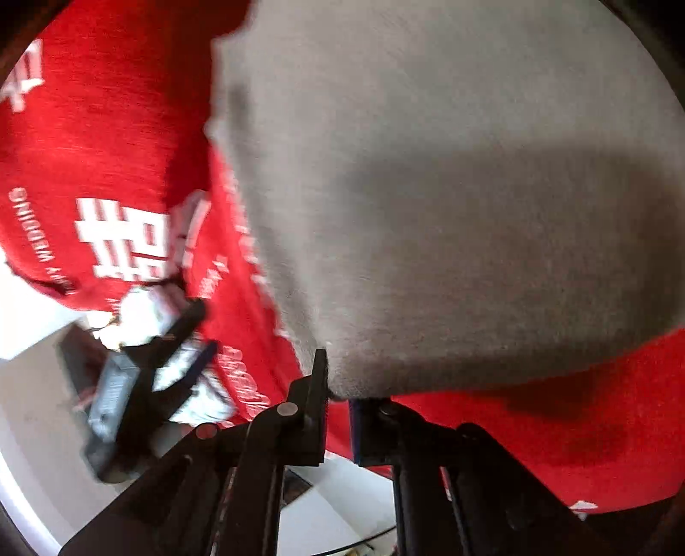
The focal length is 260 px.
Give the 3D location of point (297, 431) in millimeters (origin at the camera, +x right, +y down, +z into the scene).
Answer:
(-12, 42, 69)

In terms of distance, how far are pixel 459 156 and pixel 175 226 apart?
525 mm

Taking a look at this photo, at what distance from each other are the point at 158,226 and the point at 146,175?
142 mm

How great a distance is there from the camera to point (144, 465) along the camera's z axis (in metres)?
0.129

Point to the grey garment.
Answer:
(450, 192)

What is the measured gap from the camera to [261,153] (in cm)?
13.7

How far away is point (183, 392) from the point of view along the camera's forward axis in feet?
0.725

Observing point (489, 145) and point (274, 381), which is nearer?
point (489, 145)

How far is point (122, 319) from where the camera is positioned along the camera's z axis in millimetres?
664

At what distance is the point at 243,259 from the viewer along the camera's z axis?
27.6cm

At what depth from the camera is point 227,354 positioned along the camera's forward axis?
19.45 inches

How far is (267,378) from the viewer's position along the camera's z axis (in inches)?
15.33

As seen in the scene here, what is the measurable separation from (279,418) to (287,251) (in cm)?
8.9

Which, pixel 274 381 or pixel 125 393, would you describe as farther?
pixel 274 381

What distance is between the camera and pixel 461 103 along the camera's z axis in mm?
63

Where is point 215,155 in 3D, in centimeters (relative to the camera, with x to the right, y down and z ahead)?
(-16.9, -18.6, 30.6)

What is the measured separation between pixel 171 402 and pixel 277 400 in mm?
213

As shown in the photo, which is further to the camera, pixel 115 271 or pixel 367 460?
pixel 115 271
